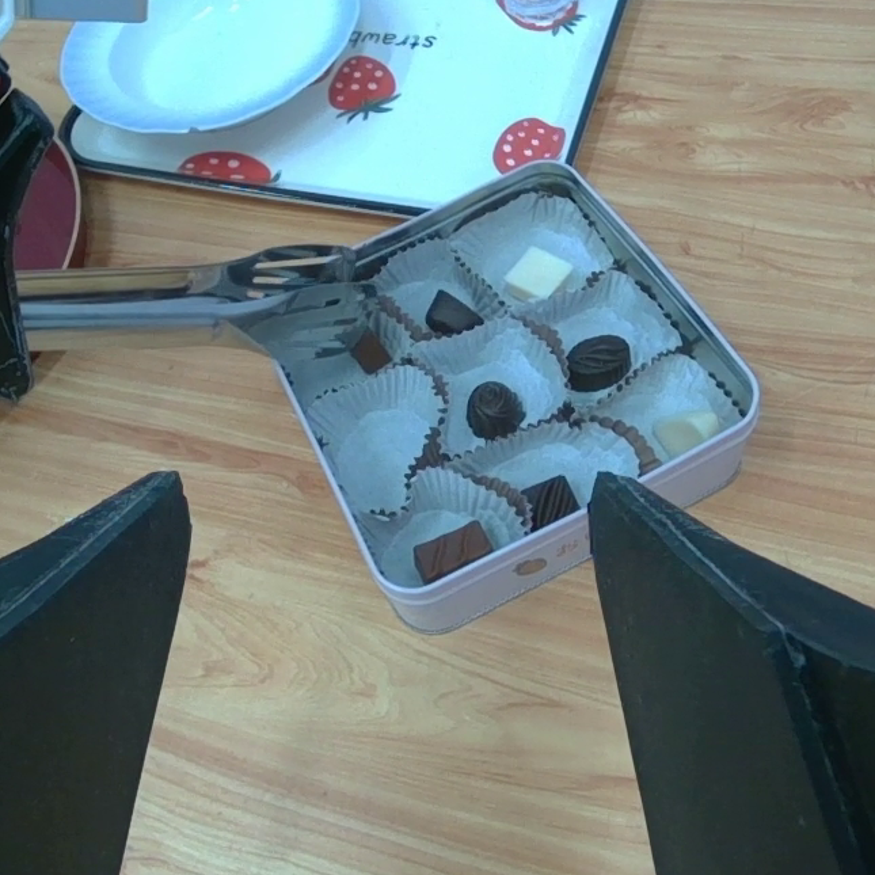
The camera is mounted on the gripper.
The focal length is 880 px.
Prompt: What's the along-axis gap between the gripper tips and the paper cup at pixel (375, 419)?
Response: Around 179 millimetres.

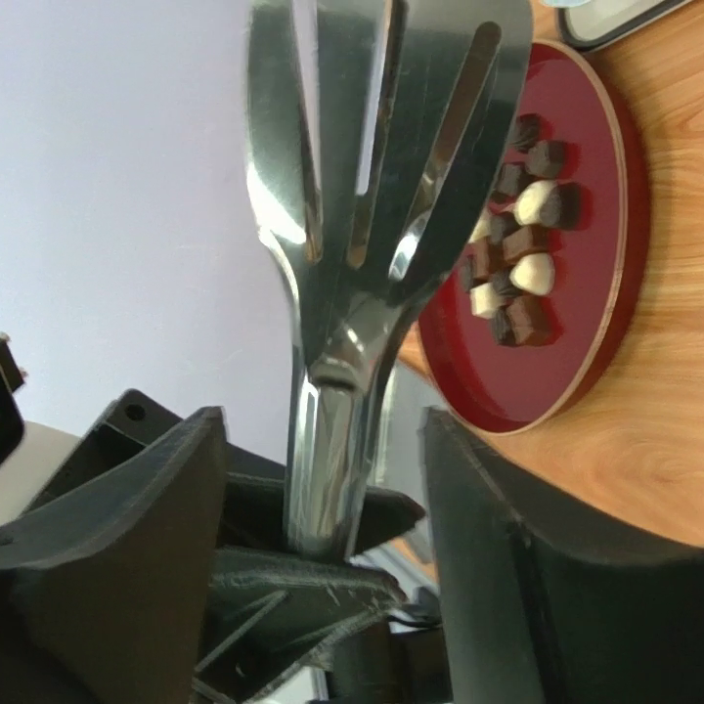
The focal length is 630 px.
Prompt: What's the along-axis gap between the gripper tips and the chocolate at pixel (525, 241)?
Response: Around 280 millimetres.

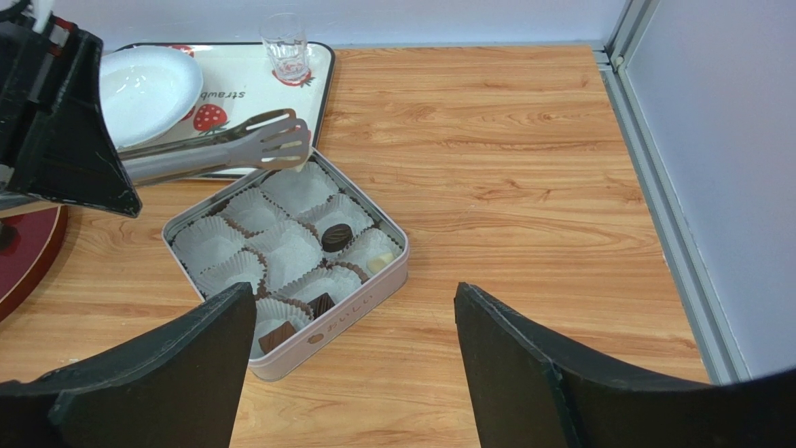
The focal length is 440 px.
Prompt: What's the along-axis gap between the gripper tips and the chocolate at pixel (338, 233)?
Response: Around 213 millimetres.

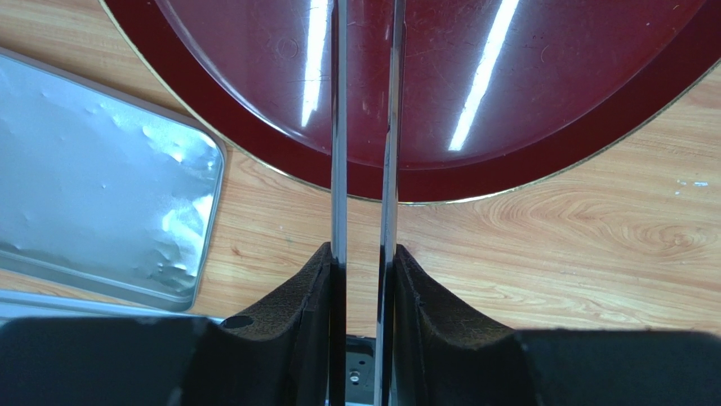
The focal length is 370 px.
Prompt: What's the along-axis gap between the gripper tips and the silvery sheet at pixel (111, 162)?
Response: Around 92 millimetres.

